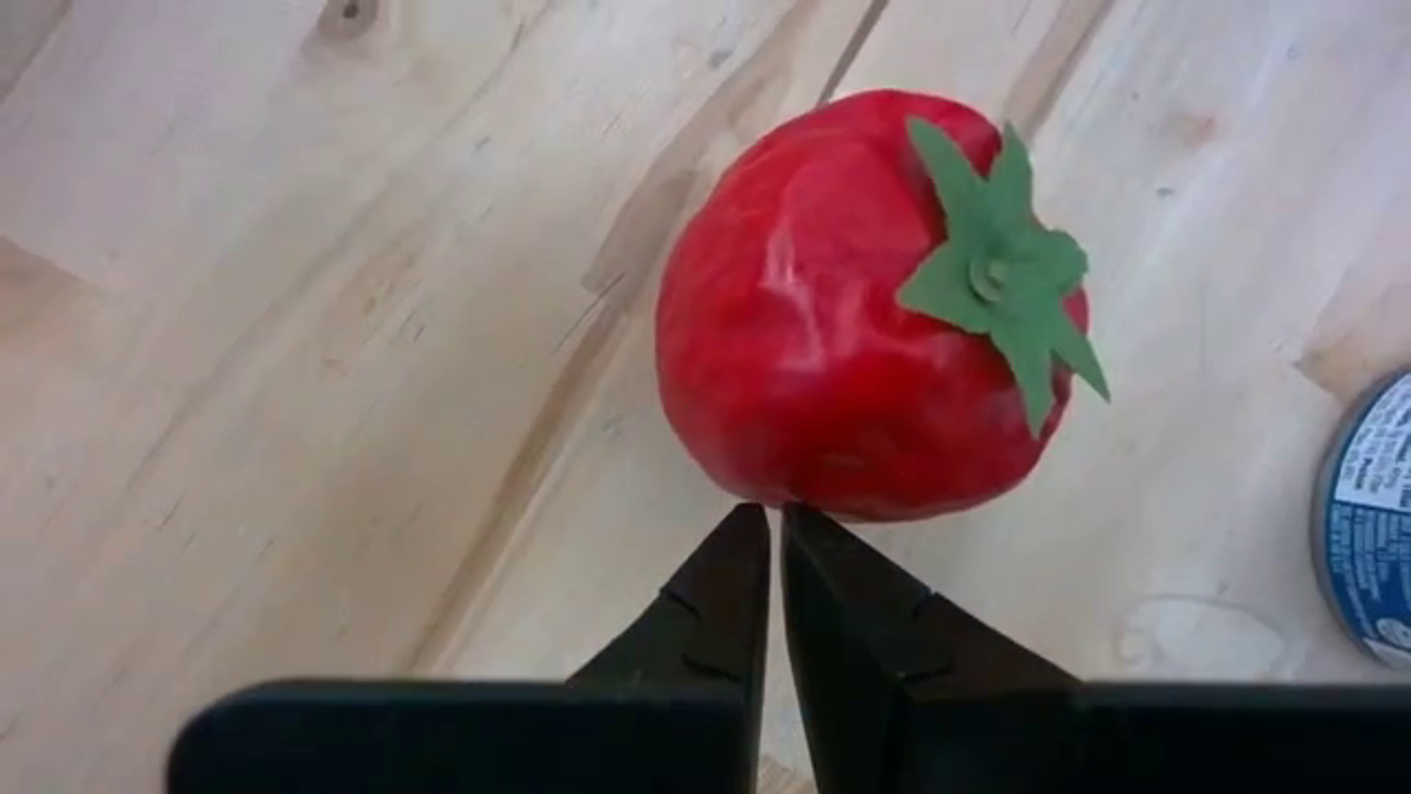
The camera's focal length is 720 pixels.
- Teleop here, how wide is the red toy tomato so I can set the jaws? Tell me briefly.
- Approximately 6.1 cm.
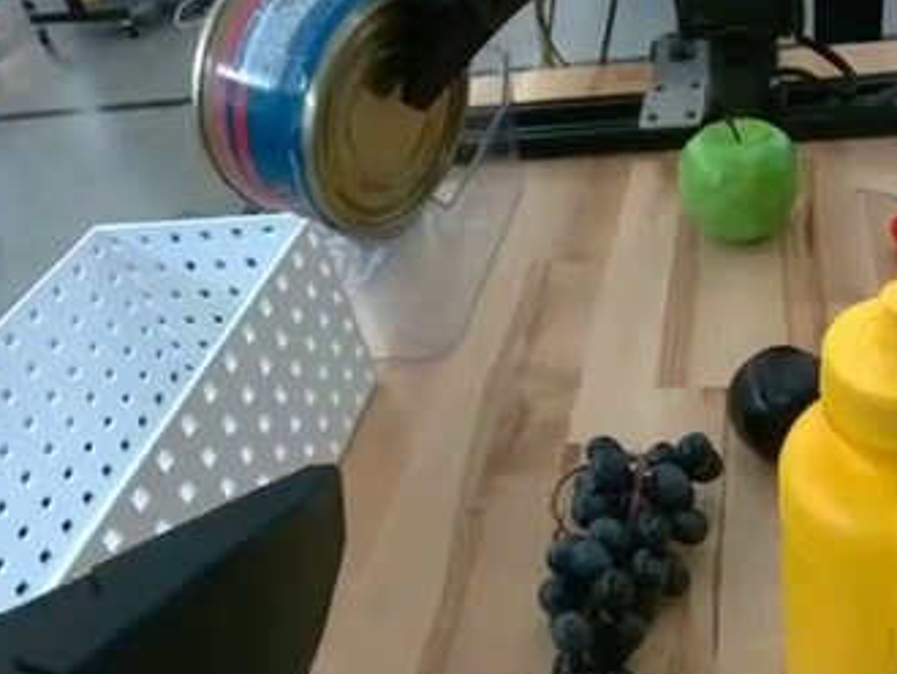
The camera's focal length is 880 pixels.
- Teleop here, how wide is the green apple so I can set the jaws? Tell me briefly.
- Approximately 7.6 cm.
